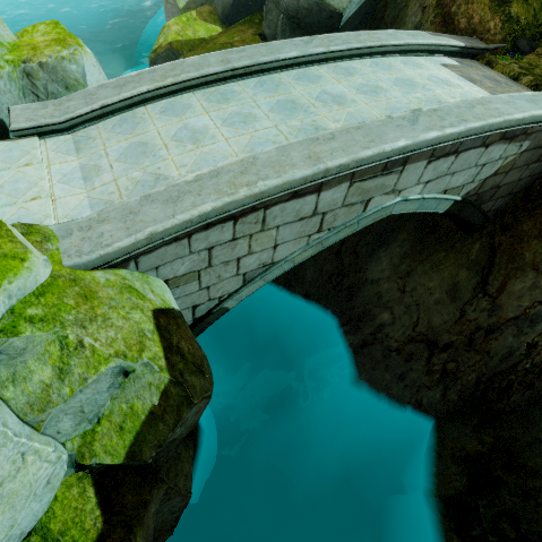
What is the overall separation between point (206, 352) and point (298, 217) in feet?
30.0

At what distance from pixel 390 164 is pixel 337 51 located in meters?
3.16

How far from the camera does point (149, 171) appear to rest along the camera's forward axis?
521 cm

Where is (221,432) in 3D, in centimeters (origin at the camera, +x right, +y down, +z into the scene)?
(-176, 542, 1284)

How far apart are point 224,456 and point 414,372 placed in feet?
21.7

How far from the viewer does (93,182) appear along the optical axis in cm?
521

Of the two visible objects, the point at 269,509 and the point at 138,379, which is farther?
the point at 269,509

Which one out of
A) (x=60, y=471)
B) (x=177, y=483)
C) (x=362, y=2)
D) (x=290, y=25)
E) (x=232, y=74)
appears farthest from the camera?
(x=290, y=25)

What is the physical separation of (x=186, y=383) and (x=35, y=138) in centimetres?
474

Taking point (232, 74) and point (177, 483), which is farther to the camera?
point (232, 74)

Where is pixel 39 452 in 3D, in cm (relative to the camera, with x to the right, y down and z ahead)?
(-230, 177, 360)

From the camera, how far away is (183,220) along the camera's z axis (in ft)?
14.1

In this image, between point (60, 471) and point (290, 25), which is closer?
point (60, 471)

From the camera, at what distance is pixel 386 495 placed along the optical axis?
40.1 ft

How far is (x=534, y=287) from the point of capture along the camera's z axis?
954 centimetres

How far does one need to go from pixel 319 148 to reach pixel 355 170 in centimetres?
65

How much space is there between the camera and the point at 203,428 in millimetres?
10758

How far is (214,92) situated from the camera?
6368 mm

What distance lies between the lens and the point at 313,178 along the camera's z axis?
4.84m

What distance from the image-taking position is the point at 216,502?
461 inches

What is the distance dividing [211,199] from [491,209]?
26.0 ft

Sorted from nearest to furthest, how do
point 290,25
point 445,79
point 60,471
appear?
point 60,471 → point 445,79 → point 290,25

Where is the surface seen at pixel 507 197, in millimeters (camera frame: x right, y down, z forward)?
(5716, -1847, 9181)
